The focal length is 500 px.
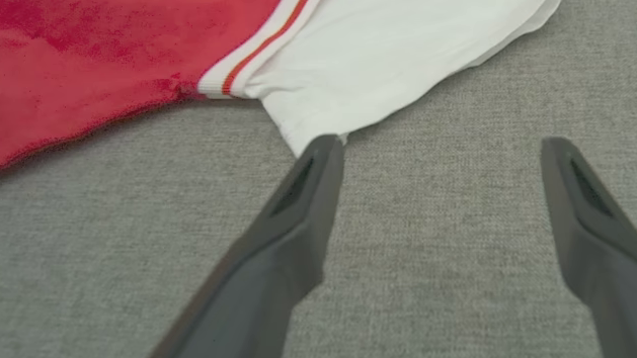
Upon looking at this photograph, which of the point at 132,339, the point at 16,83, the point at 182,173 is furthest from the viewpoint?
the point at 16,83

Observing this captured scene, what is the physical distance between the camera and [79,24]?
23.2 centimetres

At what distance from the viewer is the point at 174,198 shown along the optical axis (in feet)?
0.613

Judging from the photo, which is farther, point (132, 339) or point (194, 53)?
point (194, 53)

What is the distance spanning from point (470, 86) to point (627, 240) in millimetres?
112

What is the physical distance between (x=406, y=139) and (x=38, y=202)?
0.133m

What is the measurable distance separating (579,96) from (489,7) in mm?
58

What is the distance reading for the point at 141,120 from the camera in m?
0.216

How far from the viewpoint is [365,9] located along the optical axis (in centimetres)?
21.2

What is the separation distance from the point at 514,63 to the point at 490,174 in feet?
0.177

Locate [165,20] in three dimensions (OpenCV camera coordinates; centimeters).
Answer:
(-6.6, -7.0, 22.8)

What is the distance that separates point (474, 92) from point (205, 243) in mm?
105

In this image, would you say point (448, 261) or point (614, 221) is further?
point (448, 261)

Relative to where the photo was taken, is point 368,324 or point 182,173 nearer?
point 368,324

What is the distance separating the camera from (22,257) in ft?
0.623

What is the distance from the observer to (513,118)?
0.164 m

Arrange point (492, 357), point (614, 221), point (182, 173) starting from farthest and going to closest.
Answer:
1. point (182, 173)
2. point (492, 357)
3. point (614, 221)

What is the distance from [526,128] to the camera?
0.161m

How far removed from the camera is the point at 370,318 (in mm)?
142

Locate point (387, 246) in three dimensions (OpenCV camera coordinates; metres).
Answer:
(0.021, 0.020, 0.151)

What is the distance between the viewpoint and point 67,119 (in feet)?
0.702

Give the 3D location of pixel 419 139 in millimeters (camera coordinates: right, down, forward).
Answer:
(35, -14, 171)

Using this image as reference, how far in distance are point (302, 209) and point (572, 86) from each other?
0.415 feet
